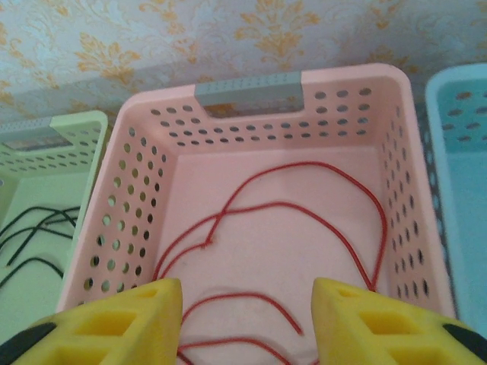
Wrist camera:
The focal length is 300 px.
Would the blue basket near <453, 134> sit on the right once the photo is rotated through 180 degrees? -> no
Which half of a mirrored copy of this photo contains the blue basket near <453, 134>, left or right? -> left
